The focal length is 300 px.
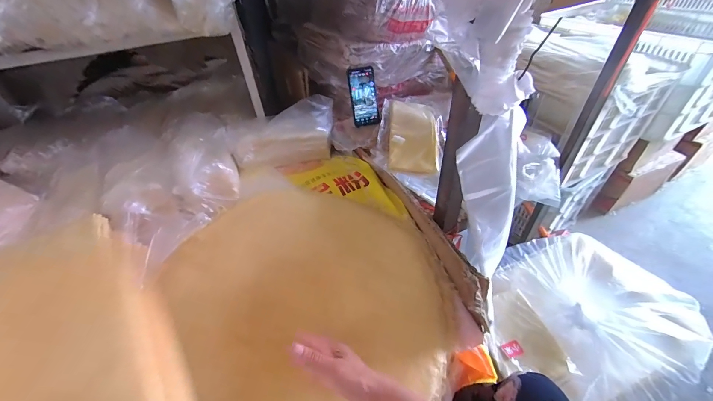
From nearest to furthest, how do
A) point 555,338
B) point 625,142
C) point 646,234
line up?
point 555,338 < point 625,142 < point 646,234

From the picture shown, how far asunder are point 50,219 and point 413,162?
822 mm

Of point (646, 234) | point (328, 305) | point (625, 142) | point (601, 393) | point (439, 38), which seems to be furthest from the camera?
point (646, 234)

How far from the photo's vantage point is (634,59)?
0.807m

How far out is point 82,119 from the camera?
3.513 feet

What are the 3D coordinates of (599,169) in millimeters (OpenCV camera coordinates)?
(885, -113, 1091)

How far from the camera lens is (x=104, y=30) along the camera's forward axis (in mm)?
628

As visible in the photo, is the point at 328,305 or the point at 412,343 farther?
the point at 328,305

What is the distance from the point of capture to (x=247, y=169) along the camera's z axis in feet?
2.730

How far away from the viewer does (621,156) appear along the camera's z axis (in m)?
1.104

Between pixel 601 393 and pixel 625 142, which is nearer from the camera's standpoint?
pixel 601 393

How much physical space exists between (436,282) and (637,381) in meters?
0.531

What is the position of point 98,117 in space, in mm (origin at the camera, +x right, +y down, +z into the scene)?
(-925, -299, 1078)

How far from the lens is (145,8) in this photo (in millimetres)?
641

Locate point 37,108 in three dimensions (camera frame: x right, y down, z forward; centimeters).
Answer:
(-108.3, -31.3, 102.0)

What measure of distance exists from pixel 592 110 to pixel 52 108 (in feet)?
5.260

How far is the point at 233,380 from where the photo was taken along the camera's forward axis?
0.458m

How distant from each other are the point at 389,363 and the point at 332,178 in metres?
0.480

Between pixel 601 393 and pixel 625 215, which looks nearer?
pixel 601 393

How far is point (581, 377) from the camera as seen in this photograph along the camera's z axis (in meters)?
0.669

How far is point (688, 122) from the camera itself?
1.085 m

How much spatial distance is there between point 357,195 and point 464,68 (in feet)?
1.518

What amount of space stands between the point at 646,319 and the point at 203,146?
43.56 inches
